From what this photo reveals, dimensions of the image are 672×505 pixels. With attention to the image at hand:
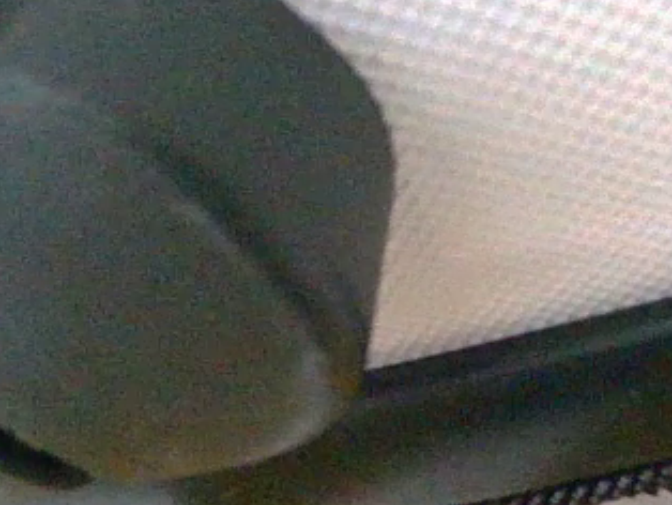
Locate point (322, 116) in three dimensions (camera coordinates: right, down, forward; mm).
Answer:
(-1, -7, 44)

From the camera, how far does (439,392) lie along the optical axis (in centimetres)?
6.4

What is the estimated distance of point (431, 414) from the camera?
0.213 ft

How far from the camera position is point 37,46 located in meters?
0.037

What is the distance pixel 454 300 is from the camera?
6.0 cm

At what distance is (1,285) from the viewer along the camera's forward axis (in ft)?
0.143

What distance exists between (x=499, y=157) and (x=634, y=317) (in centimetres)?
1.8

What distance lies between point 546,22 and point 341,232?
15 millimetres

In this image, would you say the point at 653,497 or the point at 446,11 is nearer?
the point at 446,11

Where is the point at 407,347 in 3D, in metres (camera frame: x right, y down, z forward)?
(0.006, 0.007, 0.064)

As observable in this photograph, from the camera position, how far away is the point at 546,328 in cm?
6.2

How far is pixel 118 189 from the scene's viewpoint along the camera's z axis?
39 millimetres

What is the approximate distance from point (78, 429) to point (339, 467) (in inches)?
0.99

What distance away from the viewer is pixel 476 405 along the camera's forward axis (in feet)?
0.211

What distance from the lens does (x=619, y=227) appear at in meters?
0.054

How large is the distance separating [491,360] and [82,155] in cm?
3.6

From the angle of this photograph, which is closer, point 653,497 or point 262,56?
point 262,56

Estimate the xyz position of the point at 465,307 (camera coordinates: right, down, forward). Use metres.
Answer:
(0.009, 0.004, 0.060)

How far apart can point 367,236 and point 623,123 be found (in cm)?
1.6
